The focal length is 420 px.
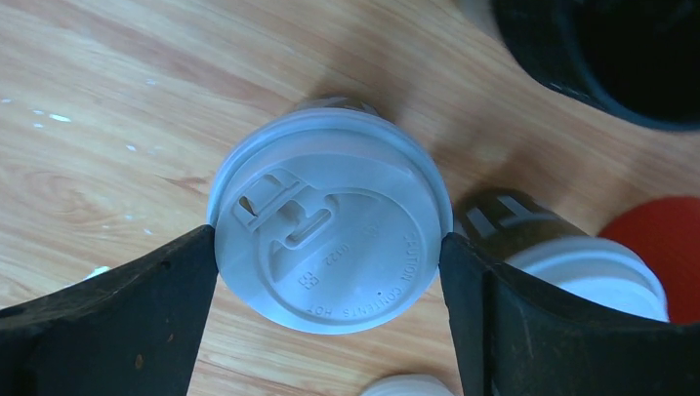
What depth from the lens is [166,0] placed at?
0.649ft

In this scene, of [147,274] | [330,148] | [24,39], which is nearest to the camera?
[147,274]

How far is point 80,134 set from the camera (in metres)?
0.225

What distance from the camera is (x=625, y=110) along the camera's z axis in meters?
0.100

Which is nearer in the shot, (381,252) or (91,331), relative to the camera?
(91,331)

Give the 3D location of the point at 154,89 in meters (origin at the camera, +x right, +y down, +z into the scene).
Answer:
(-0.103, -0.057, 0.217)

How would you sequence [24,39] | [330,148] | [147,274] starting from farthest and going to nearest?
[24,39] → [330,148] → [147,274]

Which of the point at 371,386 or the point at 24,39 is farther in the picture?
the point at 371,386

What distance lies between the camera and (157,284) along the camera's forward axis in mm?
102

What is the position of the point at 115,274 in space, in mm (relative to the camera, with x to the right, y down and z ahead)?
(-56, 18, 99)

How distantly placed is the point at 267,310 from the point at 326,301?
21mm

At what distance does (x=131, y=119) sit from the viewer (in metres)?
0.223

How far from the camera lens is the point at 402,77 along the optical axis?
0.733 feet

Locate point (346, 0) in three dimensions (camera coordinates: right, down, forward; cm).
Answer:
(-0.2, -9.8, 20.4)

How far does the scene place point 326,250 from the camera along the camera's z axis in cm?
13.7

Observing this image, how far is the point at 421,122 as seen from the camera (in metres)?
0.235

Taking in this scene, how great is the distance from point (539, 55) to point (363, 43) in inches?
4.68

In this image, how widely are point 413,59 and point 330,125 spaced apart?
0.107 metres

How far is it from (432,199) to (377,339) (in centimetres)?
20.2

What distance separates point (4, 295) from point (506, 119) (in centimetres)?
33.3

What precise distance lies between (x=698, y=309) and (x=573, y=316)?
0.198 m

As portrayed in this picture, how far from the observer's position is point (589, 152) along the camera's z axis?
0.824 feet
